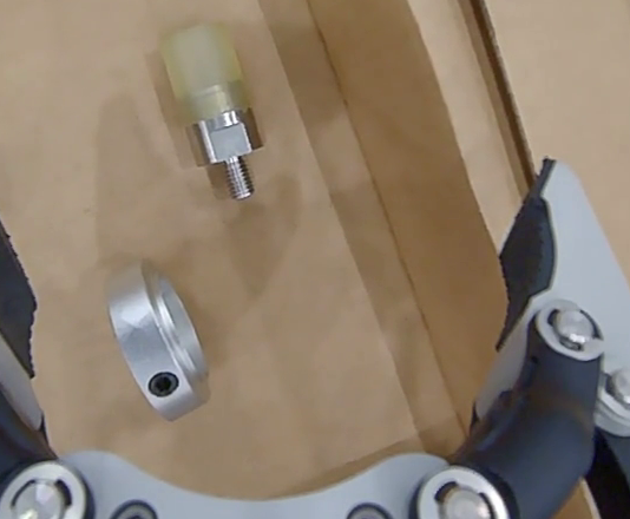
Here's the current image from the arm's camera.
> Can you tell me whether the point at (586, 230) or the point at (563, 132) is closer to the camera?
point at (586, 230)
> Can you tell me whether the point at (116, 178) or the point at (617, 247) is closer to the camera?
point at (617, 247)
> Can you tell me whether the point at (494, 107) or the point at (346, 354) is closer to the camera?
point at (494, 107)
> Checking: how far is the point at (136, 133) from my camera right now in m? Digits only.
0.195
